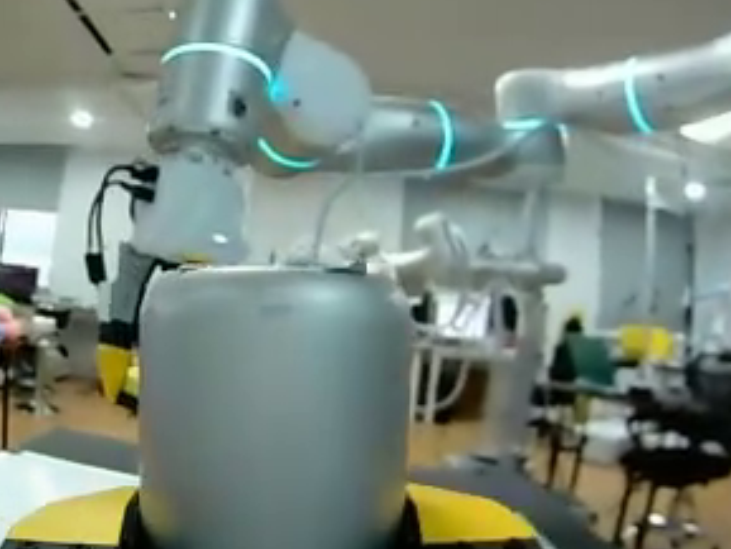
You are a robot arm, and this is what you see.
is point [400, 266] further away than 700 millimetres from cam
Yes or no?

Yes

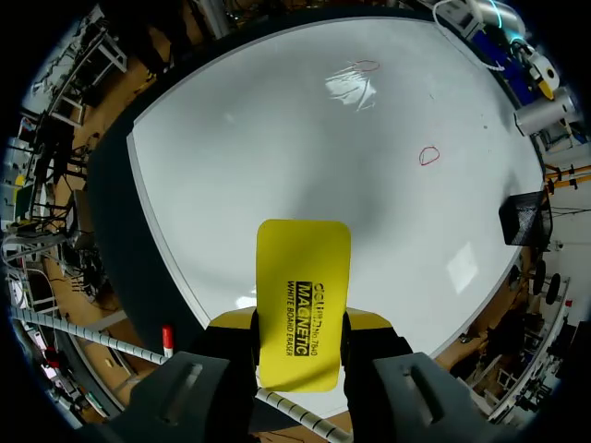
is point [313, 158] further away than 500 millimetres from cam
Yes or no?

No

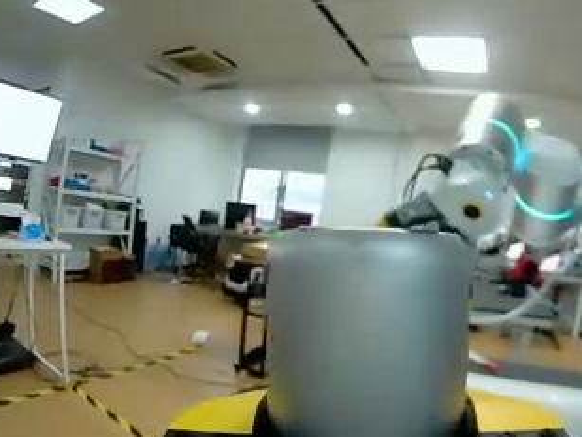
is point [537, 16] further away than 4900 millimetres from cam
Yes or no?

No

